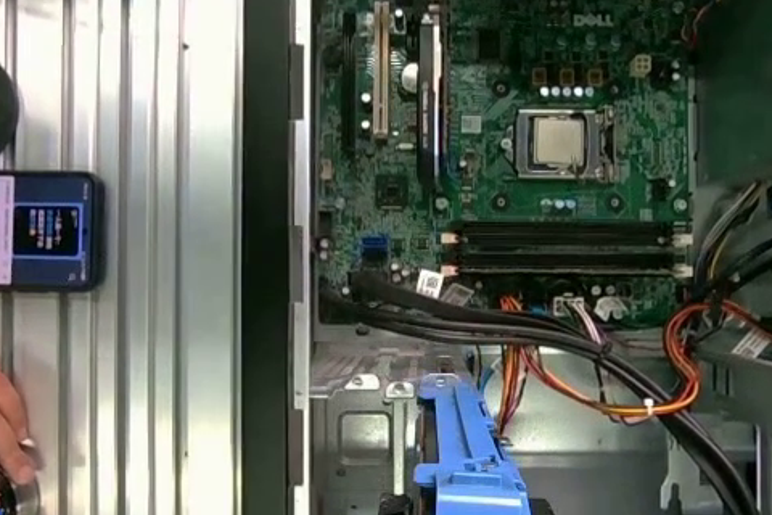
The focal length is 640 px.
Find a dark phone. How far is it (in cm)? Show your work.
Pixel: (16, 230)
Opposite edges: (8, 173), (8, 288)
Span in pixels = 288 - 173 = 115 px
Real span ~ 7.6 cm
Depth = focal length * real span / span in pixels = 640 * 7.6 / 115 = 42.3 cm
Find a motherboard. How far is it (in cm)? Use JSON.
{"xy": [505, 131], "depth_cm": 41.3}
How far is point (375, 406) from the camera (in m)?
0.428
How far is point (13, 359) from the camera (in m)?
0.426
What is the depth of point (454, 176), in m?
0.413
